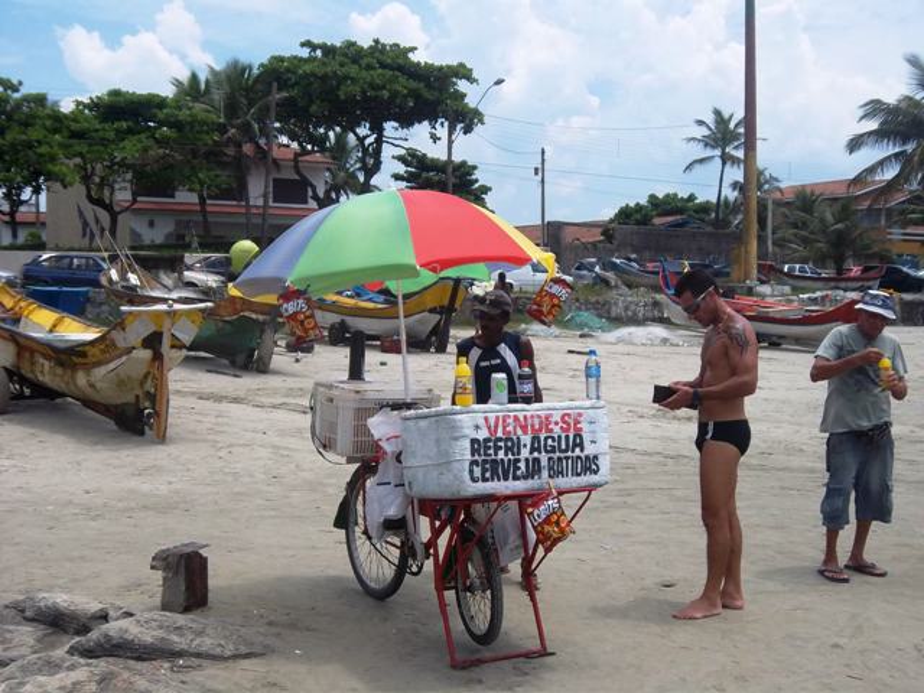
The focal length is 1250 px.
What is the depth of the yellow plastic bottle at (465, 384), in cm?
501.0
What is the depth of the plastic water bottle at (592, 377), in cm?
535.0
